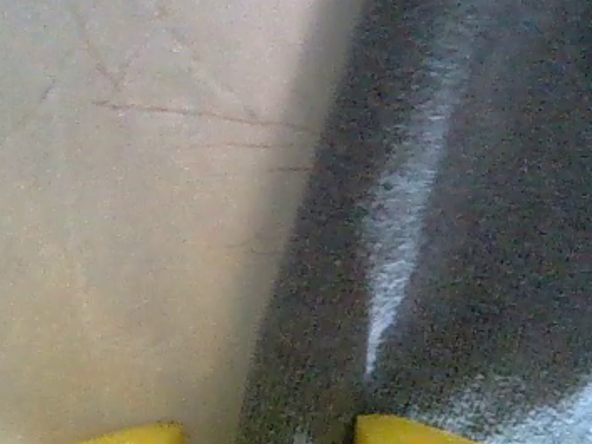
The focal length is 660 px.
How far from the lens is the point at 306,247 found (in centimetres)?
8.2

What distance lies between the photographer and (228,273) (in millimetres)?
80

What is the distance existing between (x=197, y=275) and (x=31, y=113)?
0.089 ft

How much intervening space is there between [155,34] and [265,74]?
0.50 inches

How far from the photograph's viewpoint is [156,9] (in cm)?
6.4

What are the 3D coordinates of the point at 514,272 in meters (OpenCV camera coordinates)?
(0.031, 0.007, 0.096)

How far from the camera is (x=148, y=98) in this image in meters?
0.07

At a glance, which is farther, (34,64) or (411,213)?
(411,213)

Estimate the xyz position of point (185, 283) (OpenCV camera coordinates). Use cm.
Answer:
(-1.3, 0.7, 7.9)

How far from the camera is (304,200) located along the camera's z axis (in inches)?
3.15

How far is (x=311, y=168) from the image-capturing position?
0.257ft

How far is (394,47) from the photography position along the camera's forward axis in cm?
7.6

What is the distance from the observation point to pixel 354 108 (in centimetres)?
7.7

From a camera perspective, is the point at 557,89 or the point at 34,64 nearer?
the point at 34,64

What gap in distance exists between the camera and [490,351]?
97 millimetres

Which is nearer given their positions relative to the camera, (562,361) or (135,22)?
(135,22)

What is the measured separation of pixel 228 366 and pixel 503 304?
1.59 inches

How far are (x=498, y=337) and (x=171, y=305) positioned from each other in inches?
1.88

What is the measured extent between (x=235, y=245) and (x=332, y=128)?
0.059 feet

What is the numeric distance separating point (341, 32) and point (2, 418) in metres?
0.06

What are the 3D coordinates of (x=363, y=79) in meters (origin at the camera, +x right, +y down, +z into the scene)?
(0.008, -0.016, 0.076)
